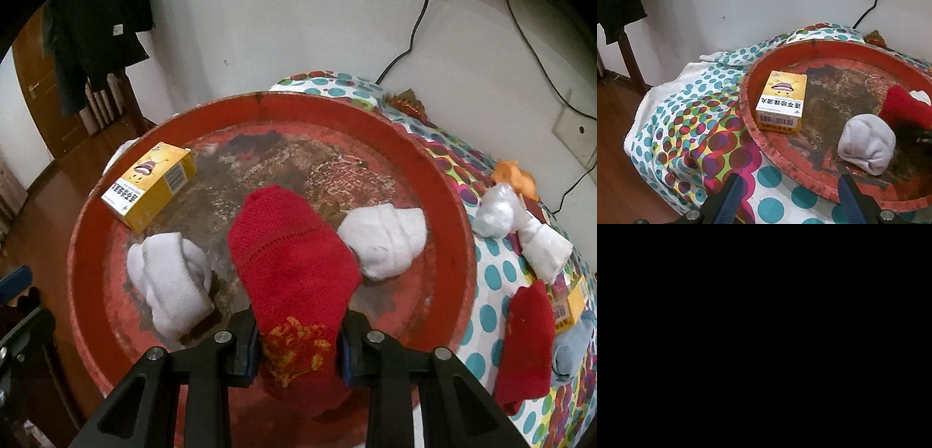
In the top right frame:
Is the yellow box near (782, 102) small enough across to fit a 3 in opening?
yes
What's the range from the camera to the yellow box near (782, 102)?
That's 8.5 in.
